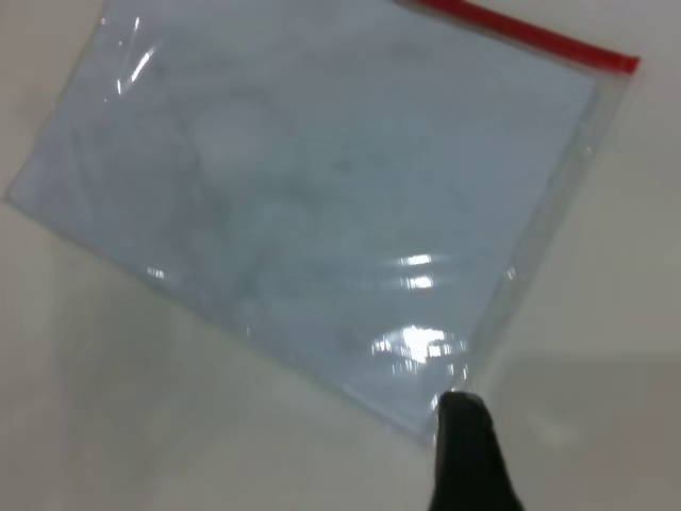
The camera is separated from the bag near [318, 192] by 13.9 inches.
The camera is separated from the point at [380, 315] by 13.1 inches.
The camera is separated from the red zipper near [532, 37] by 13.7 inches.
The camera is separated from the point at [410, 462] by 12.4 inches.
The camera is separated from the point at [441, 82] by 13.9 inches.
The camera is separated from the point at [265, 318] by 13.6 inches.
